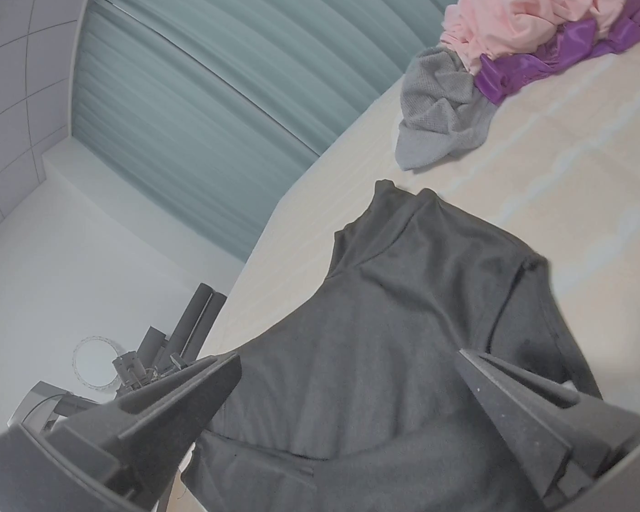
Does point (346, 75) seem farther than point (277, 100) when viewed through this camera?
No

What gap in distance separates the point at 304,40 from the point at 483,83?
1.342 metres

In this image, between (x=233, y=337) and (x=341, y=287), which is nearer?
(x=341, y=287)

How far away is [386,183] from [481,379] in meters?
0.276

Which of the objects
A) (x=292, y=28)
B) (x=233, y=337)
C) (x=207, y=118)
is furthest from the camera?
(x=207, y=118)

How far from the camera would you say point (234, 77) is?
126.2 centimetres

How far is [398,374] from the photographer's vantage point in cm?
15.7

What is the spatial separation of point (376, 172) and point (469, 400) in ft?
1.339

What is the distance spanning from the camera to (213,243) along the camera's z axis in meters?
2.568

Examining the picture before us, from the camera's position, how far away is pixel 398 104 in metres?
0.589

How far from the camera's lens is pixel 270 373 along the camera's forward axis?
0.319m

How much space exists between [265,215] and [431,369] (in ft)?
6.857

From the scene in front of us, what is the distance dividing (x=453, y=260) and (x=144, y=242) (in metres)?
2.710

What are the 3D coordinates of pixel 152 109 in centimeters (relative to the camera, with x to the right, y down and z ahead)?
(-139.5, -114.8, 148.9)

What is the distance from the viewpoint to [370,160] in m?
0.502

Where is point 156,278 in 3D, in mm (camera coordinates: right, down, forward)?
(-1647, 243, 2126)

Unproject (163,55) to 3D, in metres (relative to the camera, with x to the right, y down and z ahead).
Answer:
(-1.163, -1.386, 1.164)

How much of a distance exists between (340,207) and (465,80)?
1.059ft

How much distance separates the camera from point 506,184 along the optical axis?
0.164 meters

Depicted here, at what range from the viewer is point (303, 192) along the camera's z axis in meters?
0.967

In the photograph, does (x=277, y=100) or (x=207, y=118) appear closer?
(x=277, y=100)

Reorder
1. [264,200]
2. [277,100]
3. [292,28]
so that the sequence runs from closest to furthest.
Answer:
1. [292,28]
2. [277,100]
3. [264,200]

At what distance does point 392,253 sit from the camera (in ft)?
0.795
